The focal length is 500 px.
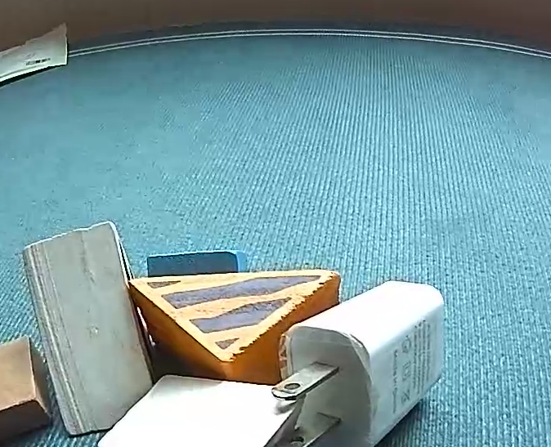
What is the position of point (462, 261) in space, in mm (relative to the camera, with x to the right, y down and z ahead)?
(69, 12, 177)

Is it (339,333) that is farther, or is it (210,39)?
(210,39)

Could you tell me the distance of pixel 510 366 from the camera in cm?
14.0

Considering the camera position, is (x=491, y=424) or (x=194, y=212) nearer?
(x=491, y=424)

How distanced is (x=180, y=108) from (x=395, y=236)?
0.16 m

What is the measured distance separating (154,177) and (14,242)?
72 mm

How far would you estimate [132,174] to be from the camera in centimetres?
23.9

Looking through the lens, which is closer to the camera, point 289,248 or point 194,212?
point 289,248

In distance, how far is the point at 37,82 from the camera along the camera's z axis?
36.9 cm

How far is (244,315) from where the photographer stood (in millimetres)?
124

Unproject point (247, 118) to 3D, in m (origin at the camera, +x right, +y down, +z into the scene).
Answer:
(-0.015, -0.058, 0.272)

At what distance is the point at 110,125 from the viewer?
28.4 cm

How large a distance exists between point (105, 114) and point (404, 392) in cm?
25.5

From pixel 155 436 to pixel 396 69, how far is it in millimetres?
288

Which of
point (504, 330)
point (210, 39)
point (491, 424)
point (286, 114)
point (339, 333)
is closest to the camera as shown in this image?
point (339, 333)

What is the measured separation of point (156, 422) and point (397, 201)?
14.0 cm

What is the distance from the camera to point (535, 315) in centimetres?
15.4

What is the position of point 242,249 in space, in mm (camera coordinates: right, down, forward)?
(-12, 10, 189)

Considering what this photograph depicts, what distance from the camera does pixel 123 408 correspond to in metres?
0.13

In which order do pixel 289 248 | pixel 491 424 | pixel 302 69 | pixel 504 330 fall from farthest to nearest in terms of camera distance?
pixel 302 69, pixel 289 248, pixel 504 330, pixel 491 424

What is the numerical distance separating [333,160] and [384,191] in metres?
0.03

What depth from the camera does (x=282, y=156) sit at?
9.37 inches

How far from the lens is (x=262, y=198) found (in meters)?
0.21
